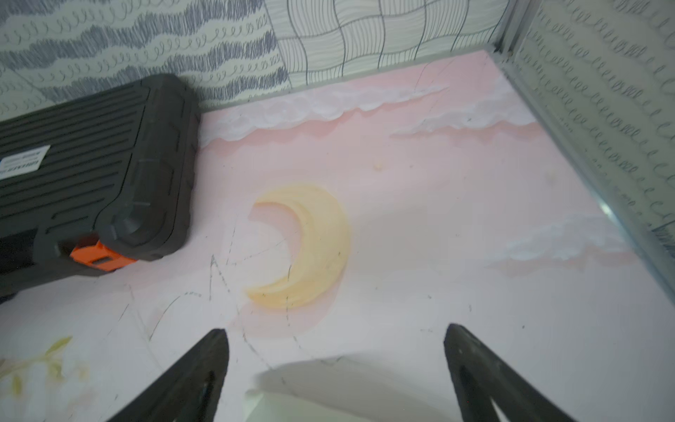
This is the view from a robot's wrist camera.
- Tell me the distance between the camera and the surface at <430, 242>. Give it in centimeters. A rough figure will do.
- Roughly 27cm.
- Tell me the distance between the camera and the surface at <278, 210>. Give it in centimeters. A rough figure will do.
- Roughly 31cm.
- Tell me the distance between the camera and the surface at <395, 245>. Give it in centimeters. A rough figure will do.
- Roughly 27cm.
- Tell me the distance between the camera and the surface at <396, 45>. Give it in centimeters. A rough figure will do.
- Roughly 42cm.
